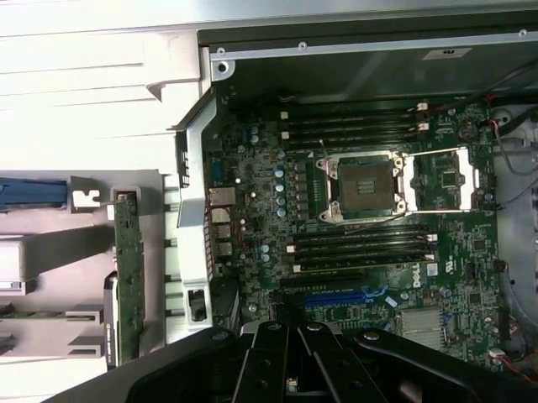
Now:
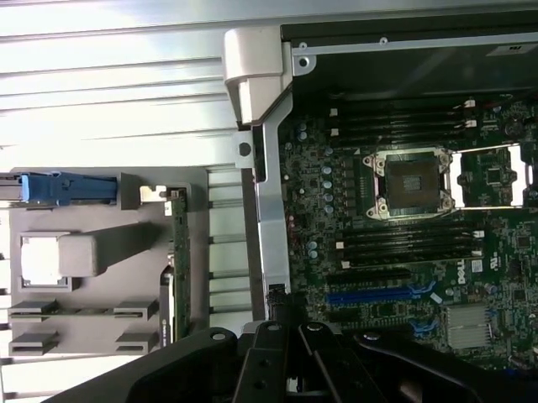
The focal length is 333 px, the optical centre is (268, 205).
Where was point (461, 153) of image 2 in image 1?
[414, 156]
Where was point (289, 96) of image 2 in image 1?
[213, 102]
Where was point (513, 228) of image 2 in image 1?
[468, 232]
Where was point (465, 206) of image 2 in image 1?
[418, 210]
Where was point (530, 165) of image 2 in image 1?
[477, 169]
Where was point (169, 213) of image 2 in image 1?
[112, 217]
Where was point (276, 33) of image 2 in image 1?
[194, 38]
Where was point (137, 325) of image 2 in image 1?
[90, 328]
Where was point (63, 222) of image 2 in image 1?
[18, 225]
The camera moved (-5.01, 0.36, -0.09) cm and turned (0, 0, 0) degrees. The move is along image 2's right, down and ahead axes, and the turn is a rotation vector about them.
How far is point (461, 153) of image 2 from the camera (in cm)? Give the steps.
Match in image 1: (414, 156)
Lens distortion: small
Without the rotation = (414, 156) rotated by (0, 0, 0) degrees = (414, 156)
Shift in x = 414 − 461 = -47 px
Pixels from centre = 414 − 268 = 146 px
Depth = (focal length × move right − pixels from centre × move ahead) / shift = (333 × (-5.01) − 146 × (-0.09)) / (-47) = (-1668.33 − (-13.14)) / (-47) = -1655.19 / (-47) = 35.2 cm
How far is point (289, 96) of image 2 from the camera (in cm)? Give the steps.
Match in image 1: (213, 102)
Lens distortion: small
Without the rotation = (213, 102) rotated by (0, 0, 0) degrees = (213, 102)
Shift in x = 213 − 289 = -76 px
Pixels from centre = 213 − 268 = -55 px
Depth = (focal length × move right − pixels from centre × move ahead) / shift = (333 × (-5.01) − (-55) × (-0.09)) / (-76) = (-1668.33 − 4.95) / (-76) = -1673.28 / (-76) = 22.0 cm
